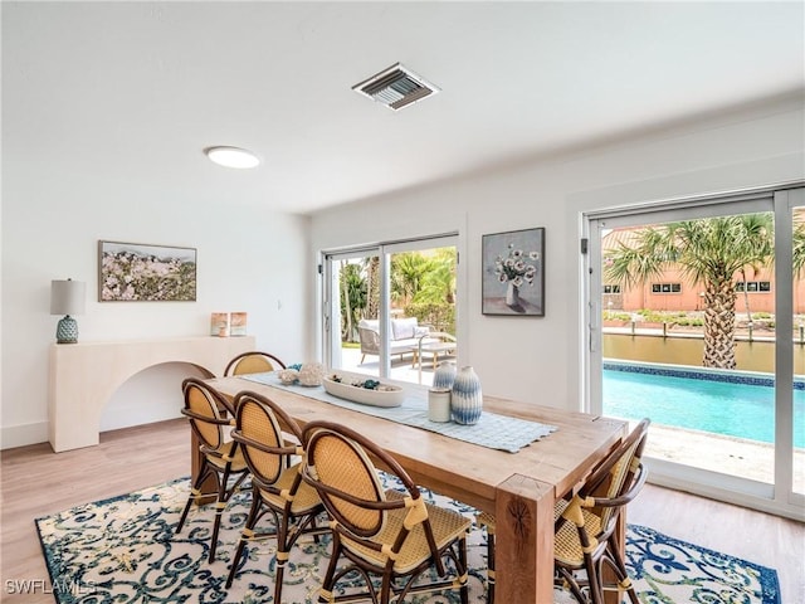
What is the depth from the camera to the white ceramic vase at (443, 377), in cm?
181.9
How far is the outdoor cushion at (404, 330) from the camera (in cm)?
452.3
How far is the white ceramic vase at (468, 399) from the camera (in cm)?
166.2
